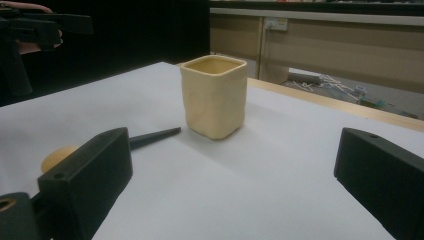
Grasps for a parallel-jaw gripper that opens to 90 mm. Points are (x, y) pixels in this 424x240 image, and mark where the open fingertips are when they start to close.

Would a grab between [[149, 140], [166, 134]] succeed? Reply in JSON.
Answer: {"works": false, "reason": "too_narrow"}

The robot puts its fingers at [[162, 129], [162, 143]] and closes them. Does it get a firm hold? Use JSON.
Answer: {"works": true}

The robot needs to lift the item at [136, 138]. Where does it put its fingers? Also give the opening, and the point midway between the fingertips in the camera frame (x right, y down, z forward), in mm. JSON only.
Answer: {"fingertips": [[133, 135], [145, 151]], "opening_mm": 52, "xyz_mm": [-111, 36, 335]}

